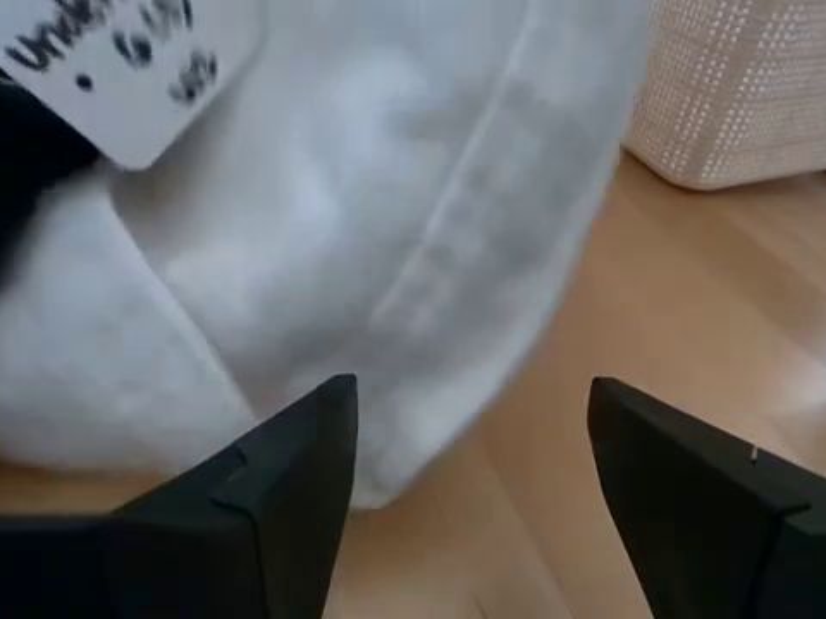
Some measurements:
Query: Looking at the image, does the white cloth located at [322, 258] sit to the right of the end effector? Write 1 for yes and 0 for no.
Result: 0
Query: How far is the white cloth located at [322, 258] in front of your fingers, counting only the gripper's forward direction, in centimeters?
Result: 1.2 cm
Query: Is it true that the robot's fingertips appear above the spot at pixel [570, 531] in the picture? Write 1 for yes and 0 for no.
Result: 1
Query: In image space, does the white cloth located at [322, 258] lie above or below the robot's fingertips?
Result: above
